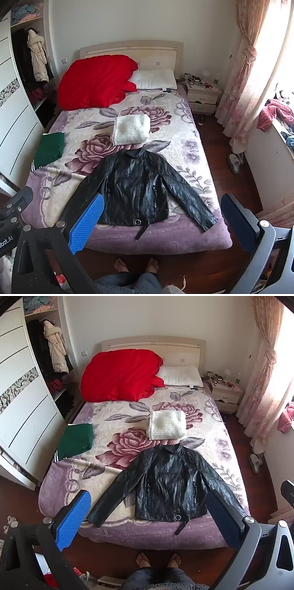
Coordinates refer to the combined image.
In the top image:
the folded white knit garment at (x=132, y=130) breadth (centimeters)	24.6
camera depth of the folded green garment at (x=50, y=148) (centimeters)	78.1
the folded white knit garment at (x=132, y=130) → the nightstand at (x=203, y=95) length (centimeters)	114.0
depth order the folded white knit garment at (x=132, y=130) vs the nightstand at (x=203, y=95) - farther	nightstand
